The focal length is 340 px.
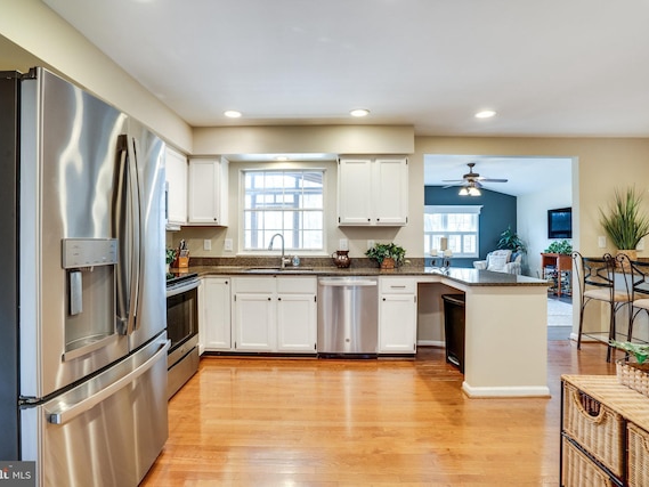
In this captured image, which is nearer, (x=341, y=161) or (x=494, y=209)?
(x=341, y=161)

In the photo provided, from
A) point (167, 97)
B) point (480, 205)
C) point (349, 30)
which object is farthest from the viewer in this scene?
point (480, 205)

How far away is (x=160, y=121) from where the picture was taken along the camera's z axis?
302 centimetres

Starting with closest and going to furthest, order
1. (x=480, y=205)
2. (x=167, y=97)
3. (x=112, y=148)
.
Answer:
(x=112, y=148) < (x=167, y=97) < (x=480, y=205)

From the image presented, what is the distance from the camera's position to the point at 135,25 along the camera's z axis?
1.95 meters

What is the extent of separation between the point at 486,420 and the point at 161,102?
11.9 feet

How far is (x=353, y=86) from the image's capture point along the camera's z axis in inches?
107

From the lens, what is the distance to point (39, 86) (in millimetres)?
1122

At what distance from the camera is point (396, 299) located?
352cm

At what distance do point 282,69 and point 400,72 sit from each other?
2.86ft

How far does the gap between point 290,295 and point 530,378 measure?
7.26 ft

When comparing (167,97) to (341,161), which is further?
(341,161)

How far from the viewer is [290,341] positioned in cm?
354

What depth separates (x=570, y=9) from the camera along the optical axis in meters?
1.85

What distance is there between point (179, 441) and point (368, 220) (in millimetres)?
2659

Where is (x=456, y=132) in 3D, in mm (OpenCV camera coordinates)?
(1539, -1286, 3971)

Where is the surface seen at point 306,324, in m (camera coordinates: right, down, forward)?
(-0.19, 0.84, 3.53)

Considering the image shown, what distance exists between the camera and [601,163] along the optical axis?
13.6 feet

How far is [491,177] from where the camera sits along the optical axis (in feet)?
25.9

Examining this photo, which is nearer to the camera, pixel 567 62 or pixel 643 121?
pixel 567 62

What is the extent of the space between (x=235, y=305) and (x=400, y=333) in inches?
68.6

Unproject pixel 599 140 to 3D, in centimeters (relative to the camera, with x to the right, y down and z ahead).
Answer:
(332, -124, 413)

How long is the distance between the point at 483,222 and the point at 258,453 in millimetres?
9088
